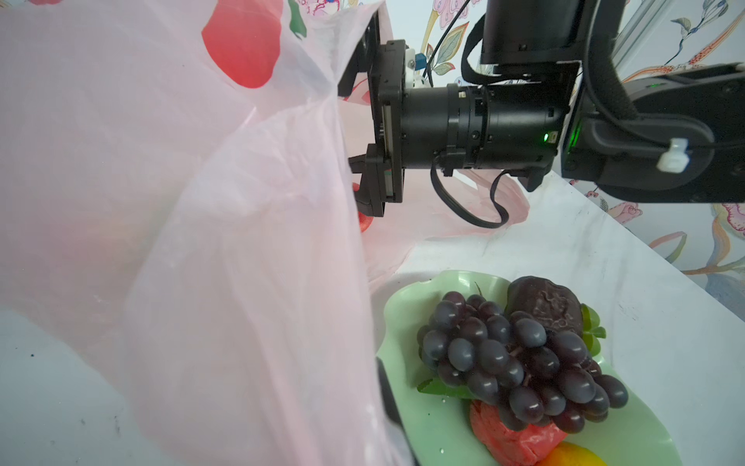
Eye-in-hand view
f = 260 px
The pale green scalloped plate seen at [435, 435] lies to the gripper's right.
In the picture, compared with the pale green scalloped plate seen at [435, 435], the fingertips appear higher.
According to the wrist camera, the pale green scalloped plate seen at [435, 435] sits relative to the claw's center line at 14 cm down.
